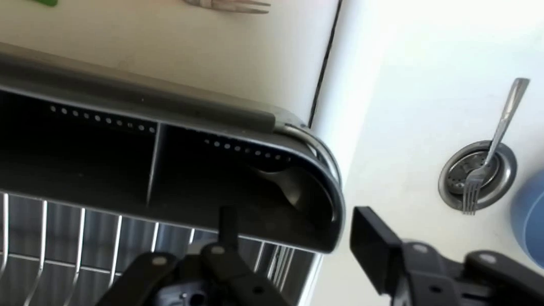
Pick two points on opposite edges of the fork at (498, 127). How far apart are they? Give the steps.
Real size ~ 20.2 cm
Edge pixels: (463, 213), (519, 78)
Size in pixels = sqrt((519 - 463)**2 + (213 - 78)**2) = 146 px
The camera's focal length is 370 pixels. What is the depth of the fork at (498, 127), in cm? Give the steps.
Distance = focal length * real size / size in pixels = 370 * 20.2 / 146 = 51.2 cm
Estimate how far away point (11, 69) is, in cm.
18.4
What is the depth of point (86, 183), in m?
0.21
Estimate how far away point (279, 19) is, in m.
0.30
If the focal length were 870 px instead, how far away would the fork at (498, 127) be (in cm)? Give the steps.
Distance = focal length * real size / size in pixels = 870 * 20.2 / 146 = 120.4 cm
